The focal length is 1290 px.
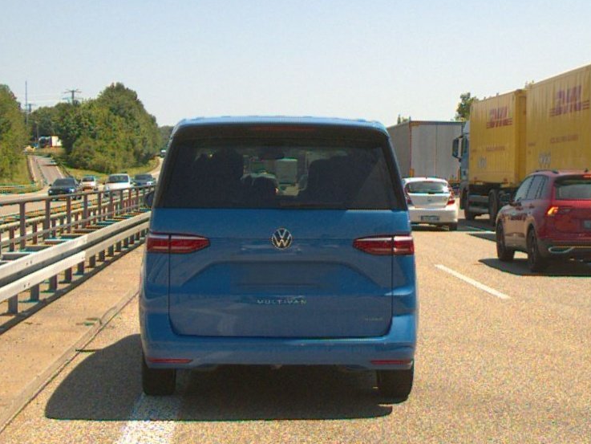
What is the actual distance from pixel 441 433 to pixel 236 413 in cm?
141

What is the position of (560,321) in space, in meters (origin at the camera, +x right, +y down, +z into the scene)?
(2.84, 1.01, 13.97)

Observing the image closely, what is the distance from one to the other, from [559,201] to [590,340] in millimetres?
8869

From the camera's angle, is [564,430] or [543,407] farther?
[543,407]

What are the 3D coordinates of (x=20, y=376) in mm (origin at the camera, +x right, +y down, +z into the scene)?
(-1950, 1043, 9210)

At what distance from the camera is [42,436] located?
751cm

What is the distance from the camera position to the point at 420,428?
7.92m

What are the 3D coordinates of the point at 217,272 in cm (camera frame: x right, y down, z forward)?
(-51, 31, 841)

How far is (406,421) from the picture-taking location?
26.8 ft

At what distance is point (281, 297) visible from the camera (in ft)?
27.4

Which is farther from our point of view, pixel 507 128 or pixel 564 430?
pixel 507 128

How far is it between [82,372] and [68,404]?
4.44 feet

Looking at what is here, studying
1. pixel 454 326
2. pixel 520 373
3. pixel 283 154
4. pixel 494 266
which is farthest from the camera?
pixel 494 266

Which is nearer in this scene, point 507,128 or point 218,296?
point 218,296

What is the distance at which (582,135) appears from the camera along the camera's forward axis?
100 ft

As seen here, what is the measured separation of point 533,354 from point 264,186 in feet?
12.3

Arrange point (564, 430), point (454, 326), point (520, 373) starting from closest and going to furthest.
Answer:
point (564, 430)
point (520, 373)
point (454, 326)

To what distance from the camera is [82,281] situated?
1735 cm

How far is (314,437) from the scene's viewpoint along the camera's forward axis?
769cm

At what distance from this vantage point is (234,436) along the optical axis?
787 centimetres

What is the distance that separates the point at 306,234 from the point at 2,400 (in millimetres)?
2196

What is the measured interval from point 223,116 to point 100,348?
3.33 meters

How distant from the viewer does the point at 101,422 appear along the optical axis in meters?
8.12
